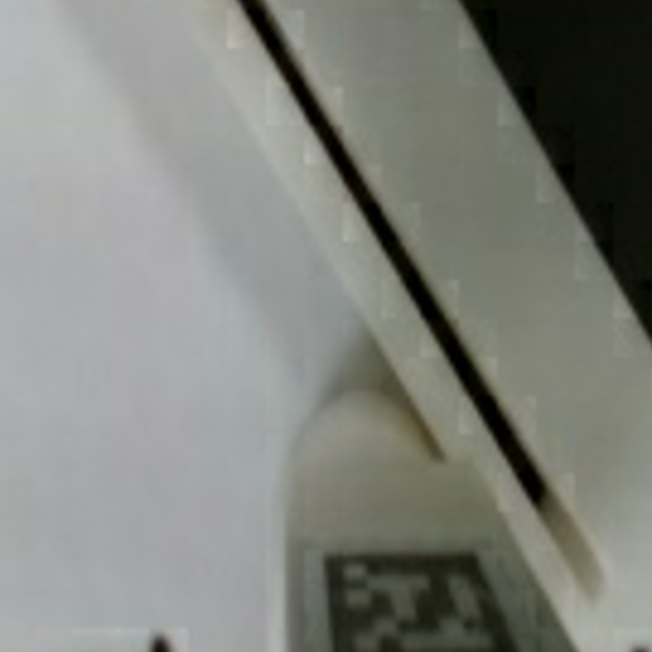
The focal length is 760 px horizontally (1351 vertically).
the surface at (272, 427) camera distance - 14 centimetres
distance camera to the surface at (364, 219) - 12 centimetres
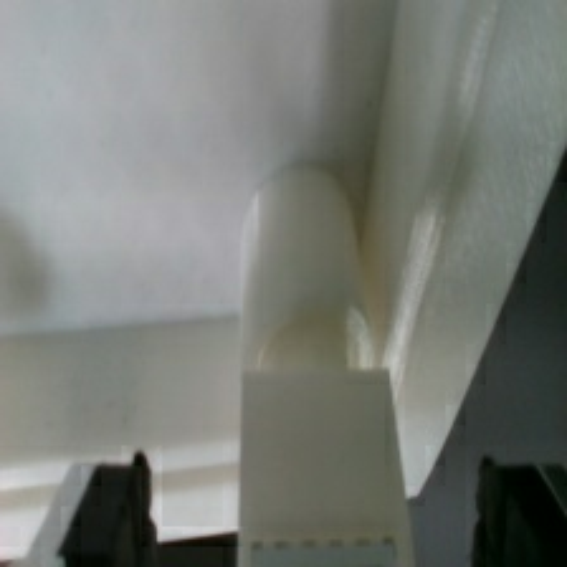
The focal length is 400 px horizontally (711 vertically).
the surface at (380, 51) camera distance - 10 centimetres
distance camera to the surface at (360, 69) - 10 centimetres
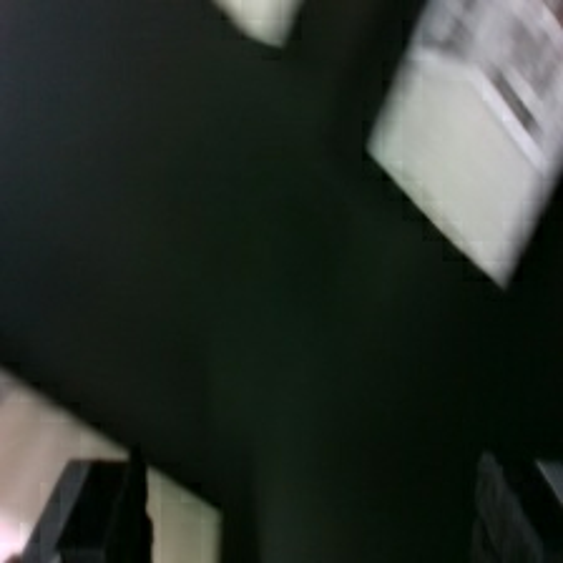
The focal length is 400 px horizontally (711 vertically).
the surface at (26, 333) camera distance - 12 centimetres
distance camera to the surface at (453, 280) - 14 centimetres
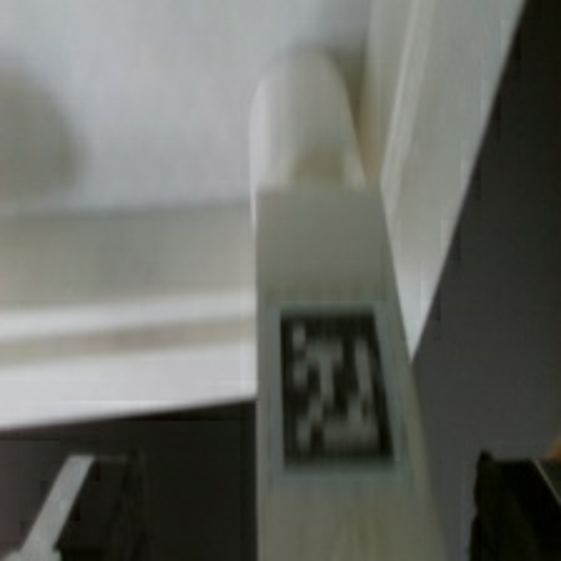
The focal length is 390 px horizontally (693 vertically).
the surface at (484, 164) camera distance - 15 centimetres
distance camera to the surface at (339, 517) - 7 centimetres
